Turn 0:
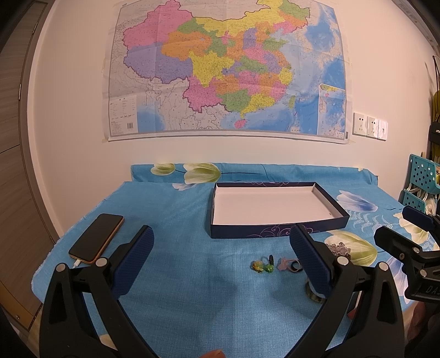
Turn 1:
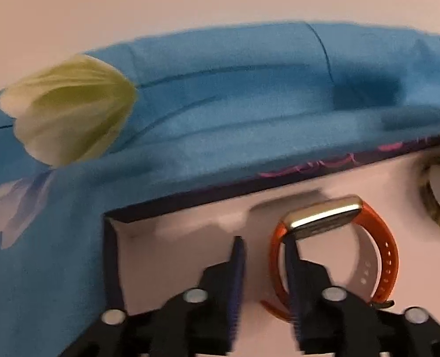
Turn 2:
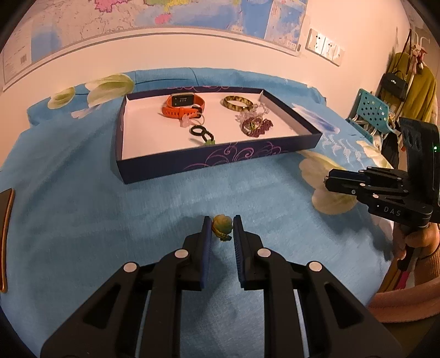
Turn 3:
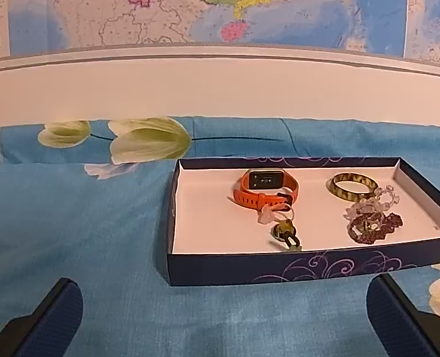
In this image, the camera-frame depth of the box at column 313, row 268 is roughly 26.9 centimetres.
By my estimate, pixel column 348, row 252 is 26.3 centimetres from the camera.
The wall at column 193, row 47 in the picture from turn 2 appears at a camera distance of 31.5 centimetres.
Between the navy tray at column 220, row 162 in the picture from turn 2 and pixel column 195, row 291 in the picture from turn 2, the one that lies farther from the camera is the navy tray at column 220, row 162 in the picture from turn 2.
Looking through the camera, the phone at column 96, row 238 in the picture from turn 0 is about 24.8 centimetres away.
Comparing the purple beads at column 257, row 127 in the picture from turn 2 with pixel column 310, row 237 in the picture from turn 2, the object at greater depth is the purple beads at column 257, row 127 in the picture from turn 2.
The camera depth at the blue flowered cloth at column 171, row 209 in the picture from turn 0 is 37.7 centimetres.
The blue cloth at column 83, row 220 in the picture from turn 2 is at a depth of 11.5 centimetres.
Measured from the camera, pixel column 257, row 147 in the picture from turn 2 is 19.7 centimetres away.
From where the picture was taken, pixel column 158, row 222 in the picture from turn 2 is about 13.4 centimetres away.
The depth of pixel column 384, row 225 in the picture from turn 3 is 33.9 centimetres.
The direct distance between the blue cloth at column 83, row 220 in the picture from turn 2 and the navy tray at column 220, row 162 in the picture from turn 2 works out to 16.0 centimetres.
